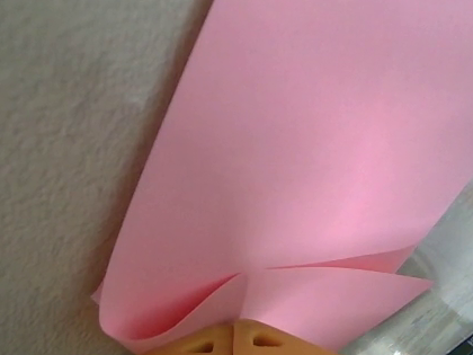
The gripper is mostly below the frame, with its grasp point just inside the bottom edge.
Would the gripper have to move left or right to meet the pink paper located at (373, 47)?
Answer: right
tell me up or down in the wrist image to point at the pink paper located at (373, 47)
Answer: up
